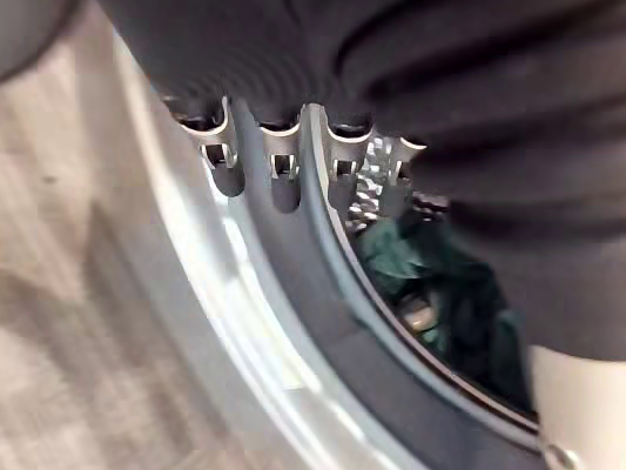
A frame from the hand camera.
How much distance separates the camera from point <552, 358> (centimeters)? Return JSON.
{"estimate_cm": 7.8}
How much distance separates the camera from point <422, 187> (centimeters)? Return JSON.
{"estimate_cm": 8.2}
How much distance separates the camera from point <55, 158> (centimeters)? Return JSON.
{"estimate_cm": 45.8}
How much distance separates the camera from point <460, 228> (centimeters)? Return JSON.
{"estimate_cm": 7.9}
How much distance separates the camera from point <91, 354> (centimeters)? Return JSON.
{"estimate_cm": 39.5}
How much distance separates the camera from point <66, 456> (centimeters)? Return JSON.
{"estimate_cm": 35.4}
